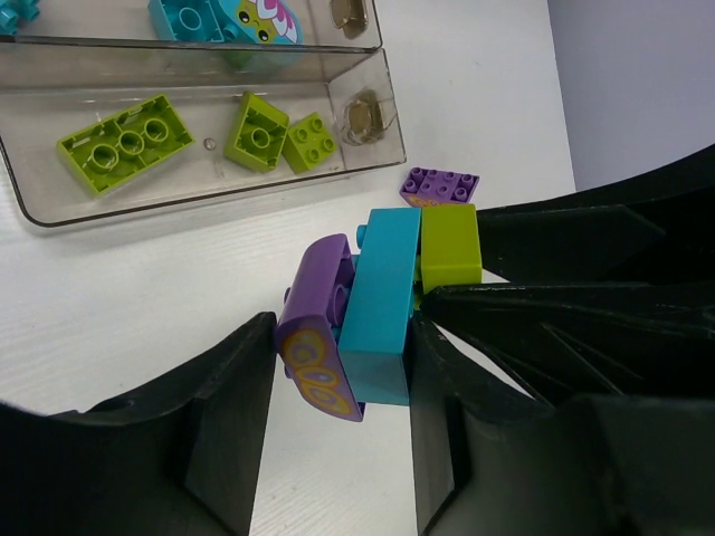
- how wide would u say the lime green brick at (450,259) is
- About 18 millimetres.
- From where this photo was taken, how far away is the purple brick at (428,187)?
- About 380 millimetres.
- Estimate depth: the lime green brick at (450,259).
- About 138 millimetres.
